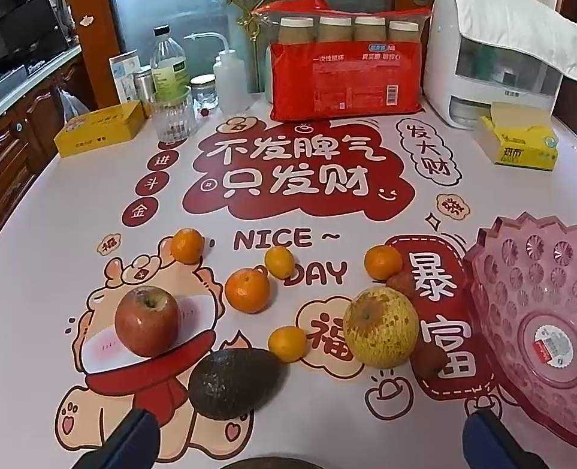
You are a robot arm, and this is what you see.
Would the dark avocado at x=235, y=382 be more than 61 centimetres from the camera in this shot? Answer yes or no. no
Depth reading at the yellow tin at x=100, y=129 in cm? A rough figure will do. Reply in plain English. Close to 65 centimetres.
Say the depth of the white appliance at x=501, y=65. I need it in cm. A rough figure will do. Reply in plain English. The white appliance at x=501, y=65 sits about 53 centimetres away.
distance the surface at x=94, y=124 and the dark avocado at x=235, y=382
I need it in cm. A rough figure will do. Reply in plain English. The distance is about 62 centimetres.
Along the viewing direction, how far away is the red apple at x=146, y=321 in cm? A rough figure will do. Reply in plain English. It's about 30 centimetres away.
How far into the scene is the yellow tissue box at x=519, y=143, counting from the camera in cm? A rough figure will do. Reply in plain English. Somewhere near 52 centimetres.
For my depth test, please say which of the yellow pear at x=381, y=327 and the surface at x=478, y=99 is the farther object. Reply in plain English. It's the surface at x=478, y=99.
